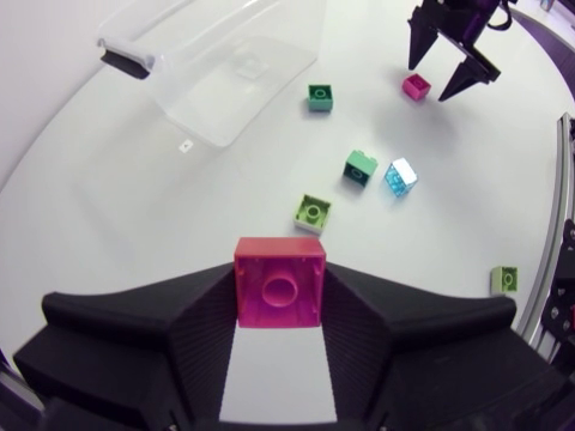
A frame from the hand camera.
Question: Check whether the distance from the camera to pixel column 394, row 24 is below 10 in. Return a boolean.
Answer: False

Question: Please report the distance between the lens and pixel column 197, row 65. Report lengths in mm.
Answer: Depth: 215 mm.

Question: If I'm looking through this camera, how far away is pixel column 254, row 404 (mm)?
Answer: That's 236 mm.

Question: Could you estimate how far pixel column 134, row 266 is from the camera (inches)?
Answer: 11.4 in.

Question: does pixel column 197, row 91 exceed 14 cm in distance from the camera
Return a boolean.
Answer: True

